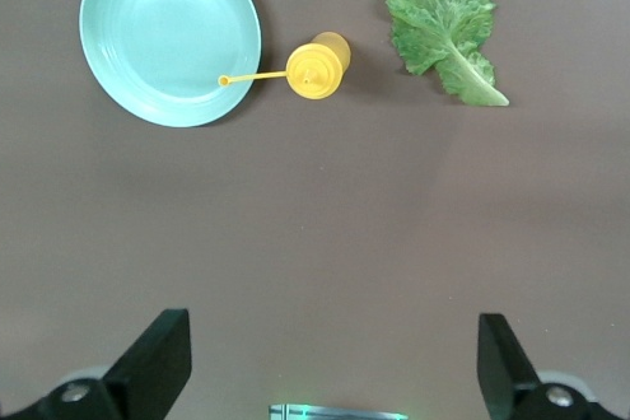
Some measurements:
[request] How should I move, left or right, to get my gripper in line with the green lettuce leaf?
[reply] To grasp the green lettuce leaf, the jaws have to slide right.
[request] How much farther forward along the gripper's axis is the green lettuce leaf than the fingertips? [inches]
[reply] The forward distance from the fingertips along the gripper's pointing direction to the green lettuce leaf is 14.8 inches.
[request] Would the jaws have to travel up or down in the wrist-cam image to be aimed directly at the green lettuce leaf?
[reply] In this camera frame, the fingers aim at the green lettuce leaf once they move up.
